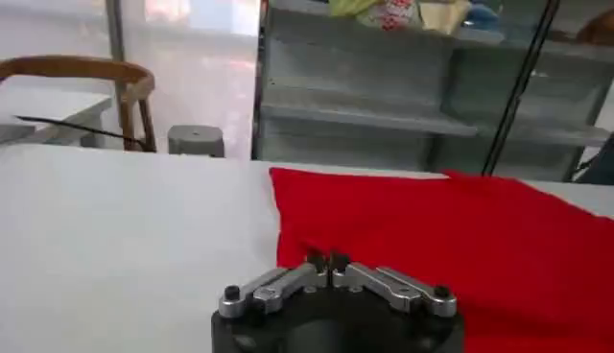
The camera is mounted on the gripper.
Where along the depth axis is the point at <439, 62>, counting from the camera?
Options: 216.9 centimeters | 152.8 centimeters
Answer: 152.8 centimeters
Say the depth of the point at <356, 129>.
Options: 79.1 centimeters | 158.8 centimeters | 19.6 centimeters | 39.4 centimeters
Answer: 158.8 centimeters
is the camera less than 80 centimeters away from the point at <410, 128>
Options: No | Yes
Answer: No
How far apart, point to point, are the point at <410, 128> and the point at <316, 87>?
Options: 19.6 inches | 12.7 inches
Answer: 19.6 inches
